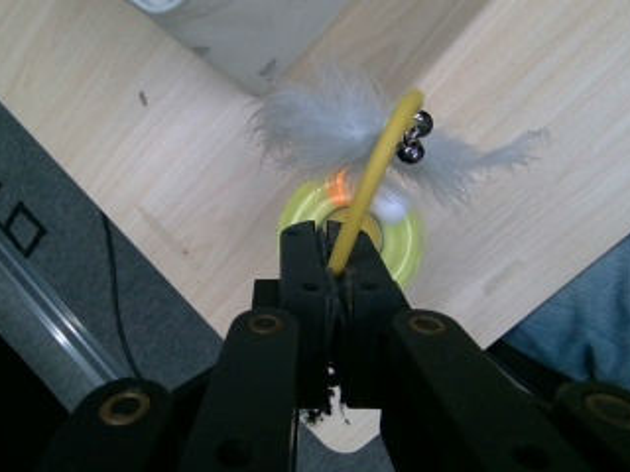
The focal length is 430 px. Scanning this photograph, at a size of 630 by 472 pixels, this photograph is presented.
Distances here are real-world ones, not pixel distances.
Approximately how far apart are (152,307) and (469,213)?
948 mm

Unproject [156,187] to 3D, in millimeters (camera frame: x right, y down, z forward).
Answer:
(-153, -46, 401)

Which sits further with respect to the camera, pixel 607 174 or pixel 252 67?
pixel 607 174

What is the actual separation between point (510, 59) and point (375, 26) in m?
0.111

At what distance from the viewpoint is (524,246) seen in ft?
1.195

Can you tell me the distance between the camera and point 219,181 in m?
0.392

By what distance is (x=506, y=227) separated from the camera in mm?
364

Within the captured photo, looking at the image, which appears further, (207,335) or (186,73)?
(207,335)

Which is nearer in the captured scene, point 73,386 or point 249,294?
point 249,294

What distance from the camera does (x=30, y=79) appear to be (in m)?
0.410

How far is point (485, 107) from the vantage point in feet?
1.165

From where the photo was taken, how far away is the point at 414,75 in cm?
35.9

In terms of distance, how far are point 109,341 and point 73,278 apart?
199 mm

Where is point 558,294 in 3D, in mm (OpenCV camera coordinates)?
(213, 51, 390)

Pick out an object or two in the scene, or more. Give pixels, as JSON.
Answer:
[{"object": "yellow wire", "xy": [369, 187]}]

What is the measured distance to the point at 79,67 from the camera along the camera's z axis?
40.0 cm

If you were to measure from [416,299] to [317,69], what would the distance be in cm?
21.7

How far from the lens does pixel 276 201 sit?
0.387 m
